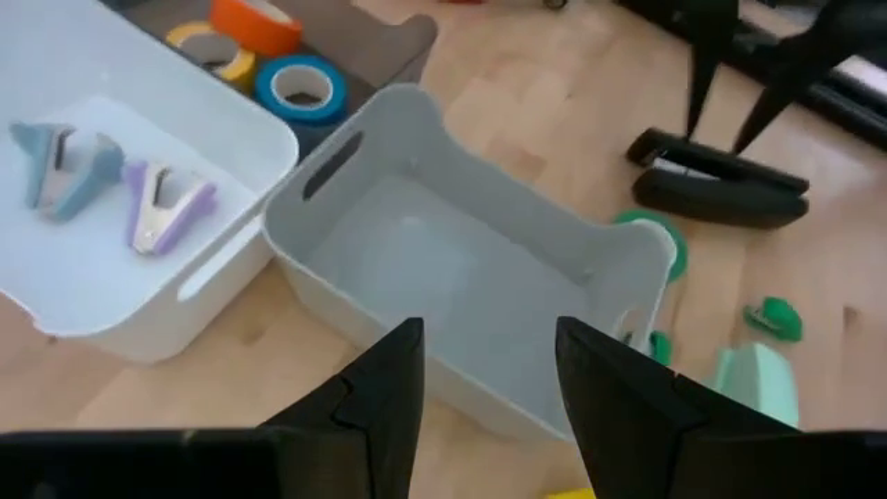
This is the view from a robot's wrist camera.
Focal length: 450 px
> Teleop here, how wide is the blue tape roll so I can set the jaws? No need to be exact.
6 centimeters
> Which lies at a shorter distance from the camera: the grey bin near (410, 234) or the purple staple remover?
the purple staple remover
> Quick one: depth of the white tray near (97, 78)? No need to be exact.
30 centimeters
